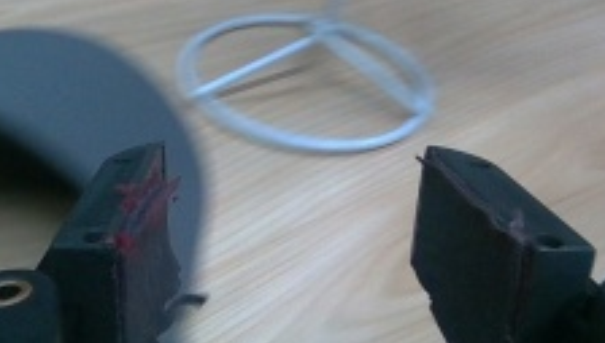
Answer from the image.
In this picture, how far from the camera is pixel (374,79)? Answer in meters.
0.343 m.
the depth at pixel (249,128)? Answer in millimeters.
284 mm.
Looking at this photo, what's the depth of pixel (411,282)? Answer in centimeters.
23.1 cm.
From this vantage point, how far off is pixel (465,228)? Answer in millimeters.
90 mm.
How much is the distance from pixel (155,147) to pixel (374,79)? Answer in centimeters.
25.4 cm.
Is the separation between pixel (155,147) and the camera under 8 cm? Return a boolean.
False
